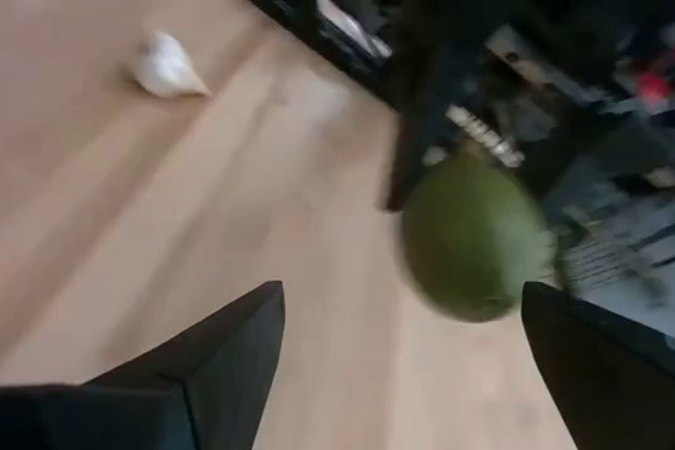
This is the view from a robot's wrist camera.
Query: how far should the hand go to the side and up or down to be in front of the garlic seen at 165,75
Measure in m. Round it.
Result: 0.17 metres left, 0.06 metres up
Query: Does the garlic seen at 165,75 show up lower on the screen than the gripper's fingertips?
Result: no
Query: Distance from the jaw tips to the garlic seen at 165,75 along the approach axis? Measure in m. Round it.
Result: 0.25 metres
